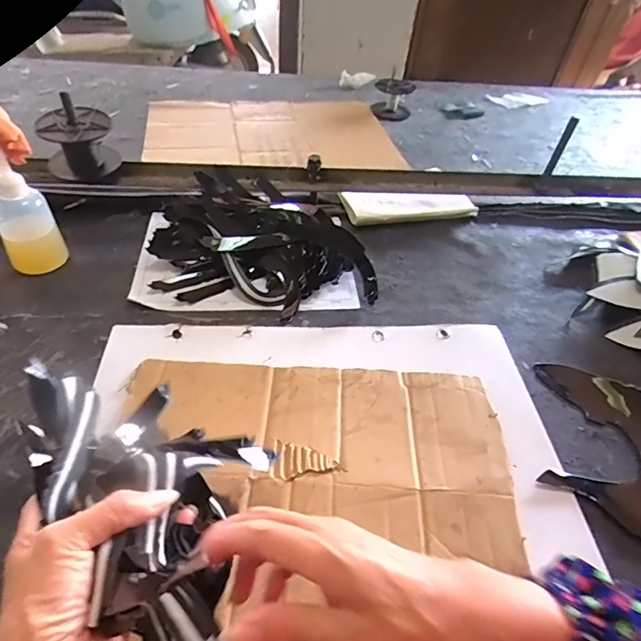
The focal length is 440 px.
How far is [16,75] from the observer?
42.75 inches

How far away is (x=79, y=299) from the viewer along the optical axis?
0.551 m

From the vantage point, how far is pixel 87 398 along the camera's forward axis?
0.327 metres

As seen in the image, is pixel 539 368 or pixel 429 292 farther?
pixel 429 292

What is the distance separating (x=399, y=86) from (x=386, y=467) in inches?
37.60

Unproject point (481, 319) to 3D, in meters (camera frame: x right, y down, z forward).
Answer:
(0.210, -0.001, 0.576)

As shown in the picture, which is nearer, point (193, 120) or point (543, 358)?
point (543, 358)

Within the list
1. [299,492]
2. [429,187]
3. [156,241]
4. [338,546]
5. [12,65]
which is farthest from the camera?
[12,65]

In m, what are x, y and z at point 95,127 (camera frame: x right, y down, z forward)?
(-0.306, -0.262, 0.601)

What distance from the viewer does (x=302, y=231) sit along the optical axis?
58.7cm

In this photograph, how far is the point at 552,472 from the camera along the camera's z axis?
0.431 metres

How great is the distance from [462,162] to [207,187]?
22.86 inches

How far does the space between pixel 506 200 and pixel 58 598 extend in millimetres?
792

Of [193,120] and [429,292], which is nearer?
[429,292]

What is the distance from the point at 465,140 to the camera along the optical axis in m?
1.038

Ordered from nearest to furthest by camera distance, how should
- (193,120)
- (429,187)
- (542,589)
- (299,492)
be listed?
(542,589) < (299,492) < (429,187) < (193,120)

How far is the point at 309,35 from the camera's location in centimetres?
208.1

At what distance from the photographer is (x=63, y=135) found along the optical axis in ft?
1.913

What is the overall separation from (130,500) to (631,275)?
637 millimetres

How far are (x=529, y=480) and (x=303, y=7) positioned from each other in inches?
89.94

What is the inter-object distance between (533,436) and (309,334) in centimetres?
26.8

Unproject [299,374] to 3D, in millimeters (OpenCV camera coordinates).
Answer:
(-22, 59, 484)

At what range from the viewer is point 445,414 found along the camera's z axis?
18.20 inches
